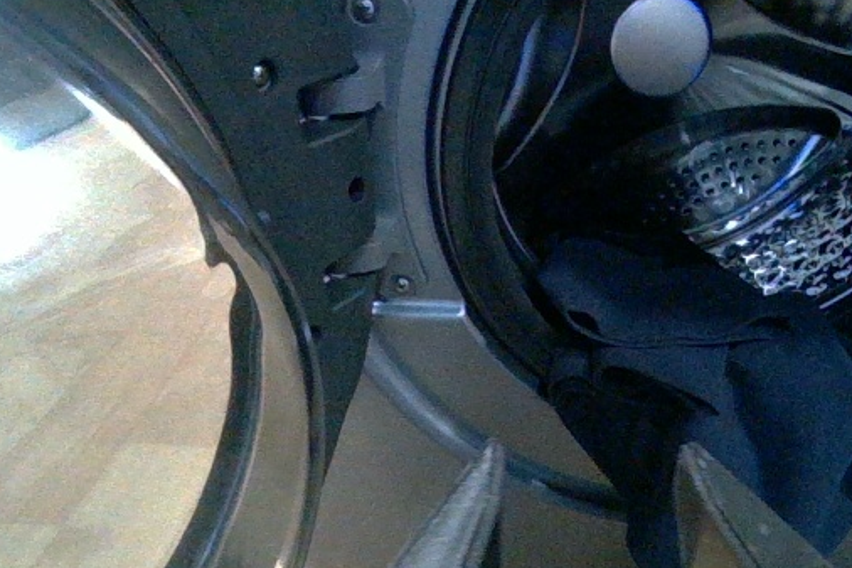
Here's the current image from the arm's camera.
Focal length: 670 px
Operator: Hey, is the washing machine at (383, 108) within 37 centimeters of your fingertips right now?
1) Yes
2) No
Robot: 1)
